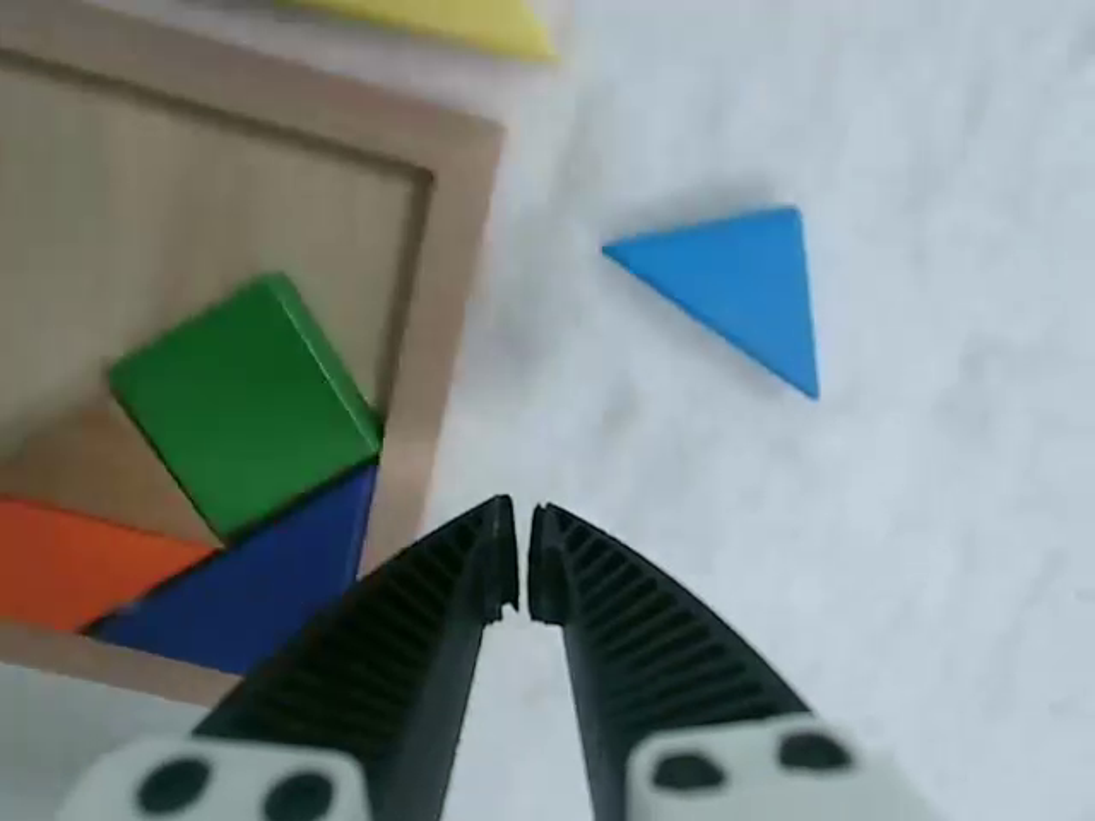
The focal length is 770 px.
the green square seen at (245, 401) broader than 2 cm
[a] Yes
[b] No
[a]
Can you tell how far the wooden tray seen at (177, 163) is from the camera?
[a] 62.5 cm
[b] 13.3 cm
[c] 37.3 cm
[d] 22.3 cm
[b]
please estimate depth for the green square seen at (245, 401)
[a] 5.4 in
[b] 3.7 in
[a]
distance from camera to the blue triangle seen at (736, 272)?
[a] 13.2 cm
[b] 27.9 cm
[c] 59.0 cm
[a]
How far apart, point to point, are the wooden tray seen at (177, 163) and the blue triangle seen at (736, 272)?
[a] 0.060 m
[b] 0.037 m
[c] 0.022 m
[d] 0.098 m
[d]
